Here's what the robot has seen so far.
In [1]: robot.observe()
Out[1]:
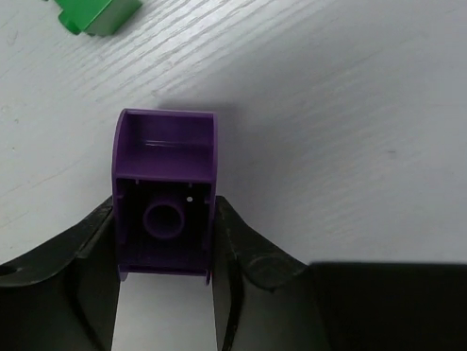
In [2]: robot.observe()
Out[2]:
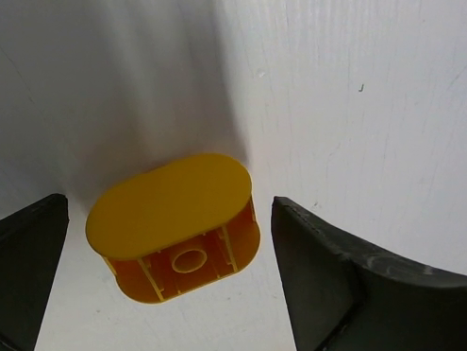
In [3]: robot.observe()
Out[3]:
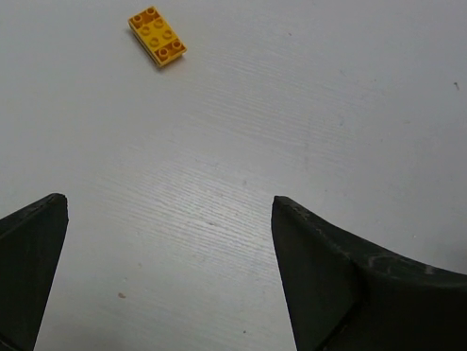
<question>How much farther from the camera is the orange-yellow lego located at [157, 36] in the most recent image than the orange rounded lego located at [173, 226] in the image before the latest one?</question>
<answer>25.1 cm</answer>
